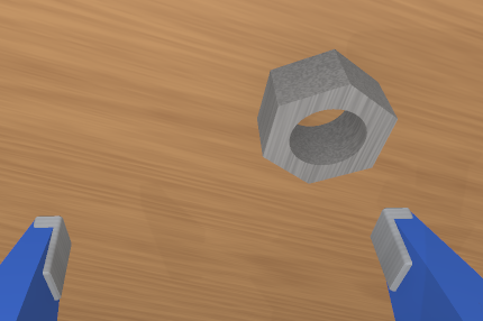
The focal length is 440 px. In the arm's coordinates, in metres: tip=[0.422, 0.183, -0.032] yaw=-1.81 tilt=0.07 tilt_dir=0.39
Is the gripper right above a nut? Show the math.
Nut: pixel (334, 137)
Where the gripper would land: (217, 118)
Error right in the image ≈ 0.043 m
Error up in the image ≈ -0.002 m
Image right, in the arm's axes = (cos(yaw), sin(yaw)) = (cos(-1.81), sin(-1.81)) = (-0.237, -0.972)
Image up, in the arm's axes = (-sin(yaw), cos(yaw)) = (0.972, -0.237)
Move = error right * image right + error up * image up = 0.043 * (-0.237, -0.972) + (-0.002) * (0.972, -0.237) = (-0.012, -0.041) m
New position = tip + move = (0.422, 0.183) + (-0.012, -0.041) = (0.410, 0.142) m
Length of the move = sqrt((-0.012)^2 + (-0.041)^2) = 0.043 m
Lined up (within 0.02 m)? 0.043 >= 0.02, so no
